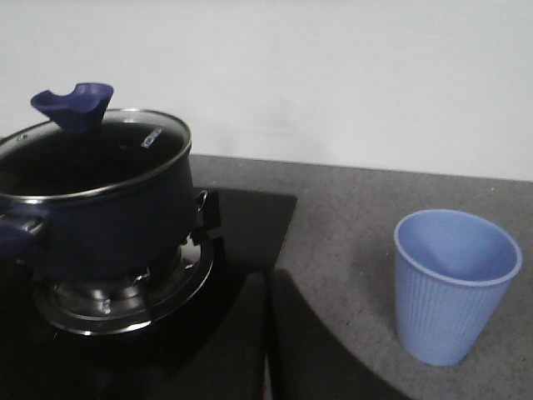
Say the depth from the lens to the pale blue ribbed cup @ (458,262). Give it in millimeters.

The depth is 329 mm.

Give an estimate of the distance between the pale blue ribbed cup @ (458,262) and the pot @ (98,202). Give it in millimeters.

About 280 mm apart.

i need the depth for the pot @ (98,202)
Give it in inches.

It's about 11.5 in away.

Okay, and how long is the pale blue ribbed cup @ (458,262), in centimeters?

Estimated 11.7 cm.

